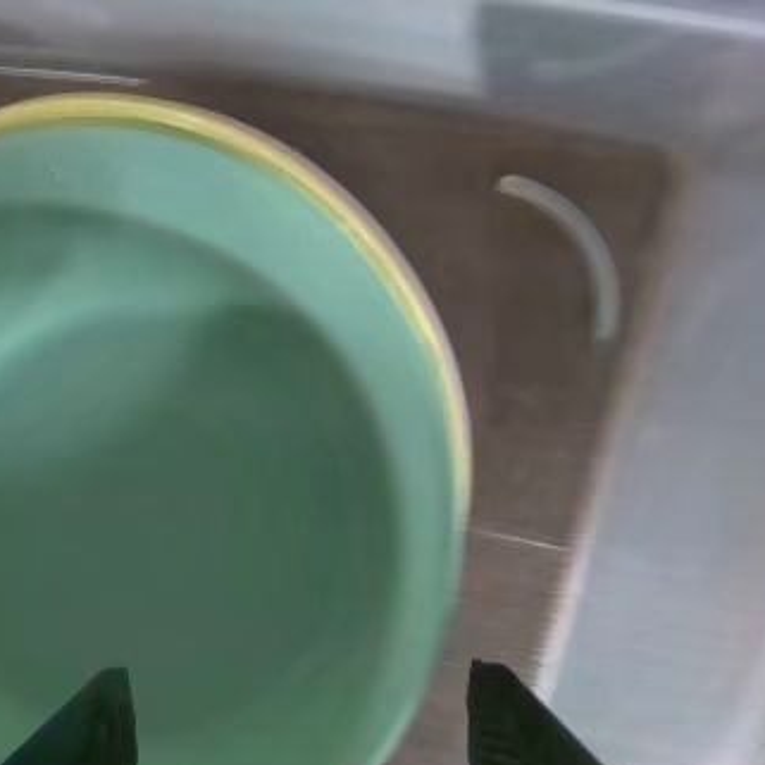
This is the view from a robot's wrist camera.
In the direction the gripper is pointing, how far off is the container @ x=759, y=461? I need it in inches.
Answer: Estimated 2.8 inches.
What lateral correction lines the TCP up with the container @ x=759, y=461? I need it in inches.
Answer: About 3.8 inches right, I think.
